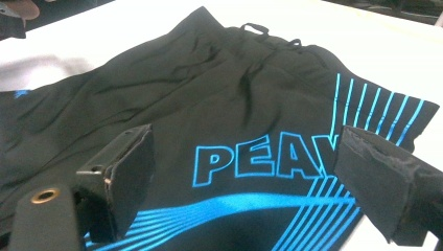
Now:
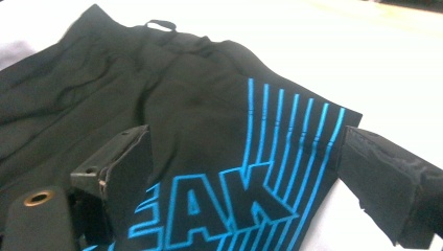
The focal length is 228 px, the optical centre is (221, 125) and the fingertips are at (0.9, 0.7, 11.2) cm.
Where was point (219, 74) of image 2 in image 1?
[309, 69]
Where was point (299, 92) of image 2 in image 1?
[380, 87]
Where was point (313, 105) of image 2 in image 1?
[394, 97]
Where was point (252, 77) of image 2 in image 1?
[339, 73]
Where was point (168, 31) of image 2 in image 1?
[260, 34]
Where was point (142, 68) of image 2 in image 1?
[243, 57]
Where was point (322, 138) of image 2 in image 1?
[400, 122]
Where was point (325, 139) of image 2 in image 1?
[403, 123]
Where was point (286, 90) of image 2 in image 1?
[369, 85]
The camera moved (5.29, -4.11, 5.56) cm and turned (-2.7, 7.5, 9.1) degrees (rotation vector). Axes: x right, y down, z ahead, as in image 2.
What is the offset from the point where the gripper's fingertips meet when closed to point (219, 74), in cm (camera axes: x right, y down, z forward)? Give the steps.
In image 1: (309, 69)
Lens distortion: small
Corrected for the turn = (309, 69) rotated by (2.7, -7.5, -9.1) degrees = (267, 49)
Parallax in x = 267 - 219 = 48 px
Pixels from centre = 267 - 221 = 46 px
Depth = (focal length · move right - pixels from centre · move ahead) / parallax = (228 · 5.29 - 46 · 5.56) / 48 = (1206.12 - 255.76) / 48 = 950.36 / 48 = 19.8 cm
Right of the camera = (x - centre x) · depth / focal length = (219 - 221) · 19.8 / 228 = -0.2 cm
Down from the camera = (y - centre y) · depth / focal length = (74 - 125) · 19.8 / 228 = -4.4 cm
From the fingertips = (right, down, depth) - fingertips = (-0.2, -4.4, 19.8) - (0.9, 0.7, 11.2) = (-1.1, -5.1, 8.6) cm
If I closed now, would that point be between the fingertips? no
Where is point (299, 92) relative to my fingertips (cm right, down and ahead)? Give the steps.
In image 1: (380, 87)
Lens distortion: small
Corrected for the turn = (380, 87) rotated by (2.7, -7.5, -9.1) degrees = (333, 58)
Parallax in x = 333 - 299 = 34 px
Pixels from centre = 333 - 221 = 112 px
Depth = (focal length · move right - pixels from centre · move ahead) / parallax = (228 · 5.29 - 112 · 5.56) / 34 = (1206.12 - 622.72) / 34 = 583.4 / 34 = 17.2 cm
Right of the camera = (x - centre x) · depth / focal length = (299 - 221) · 17.2 / 228 = 5.9 cm
Down from the camera = (y - centre y) · depth / focal length = (92 - 125) · 17.2 / 228 = -2.5 cm
From the fingertips = (right, down, depth) - fingertips = (5.9, -2.5, 17.2) - (0.9, 0.7, 11.2) = (5.0, -3.2, 6.0) cm
If I closed now, would that point be between the fingertips? no
